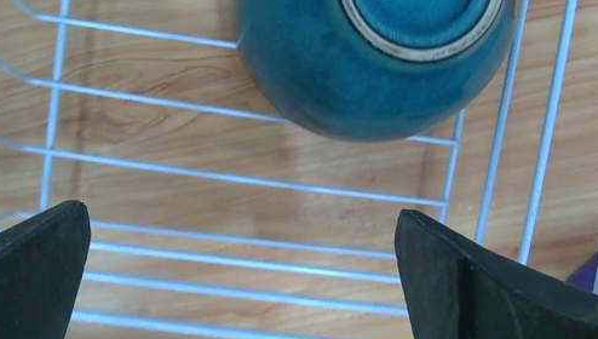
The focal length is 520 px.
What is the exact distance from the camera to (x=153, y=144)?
0.26m

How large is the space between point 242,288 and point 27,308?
174 millimetres

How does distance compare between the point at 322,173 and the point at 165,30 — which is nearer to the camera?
the point at 165,30

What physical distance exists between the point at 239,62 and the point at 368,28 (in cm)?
10.0

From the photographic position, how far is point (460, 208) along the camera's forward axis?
28.9 centimetres

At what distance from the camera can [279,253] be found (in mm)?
277

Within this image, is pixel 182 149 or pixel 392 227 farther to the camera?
pixel 392 227

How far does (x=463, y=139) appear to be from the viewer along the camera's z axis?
0.28 meters

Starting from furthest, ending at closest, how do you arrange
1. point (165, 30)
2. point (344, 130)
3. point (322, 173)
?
point (322, 173) > point (165, 30) > point (344, 130)

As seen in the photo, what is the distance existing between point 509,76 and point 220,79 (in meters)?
0.15

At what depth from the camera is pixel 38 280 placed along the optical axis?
114 millimetres

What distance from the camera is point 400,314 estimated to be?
0.29 metres

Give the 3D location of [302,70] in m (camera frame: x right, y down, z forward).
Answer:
(0.001, -0.037, 0.193)

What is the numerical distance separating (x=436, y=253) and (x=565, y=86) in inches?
8.52

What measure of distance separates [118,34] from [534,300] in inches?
9.00

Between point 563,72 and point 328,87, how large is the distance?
16.1cm

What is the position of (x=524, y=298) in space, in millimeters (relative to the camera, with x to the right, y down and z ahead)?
(34, 19, 82)

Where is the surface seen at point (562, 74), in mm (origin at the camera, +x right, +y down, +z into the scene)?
(140, -51, 286)

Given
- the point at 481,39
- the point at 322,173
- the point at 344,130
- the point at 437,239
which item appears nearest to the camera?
the point at 437,239

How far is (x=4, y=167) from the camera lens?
0.25 metres

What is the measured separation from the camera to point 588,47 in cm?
28.7

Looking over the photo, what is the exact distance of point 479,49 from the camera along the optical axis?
0.19 meters

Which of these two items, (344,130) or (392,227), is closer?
(344,130)
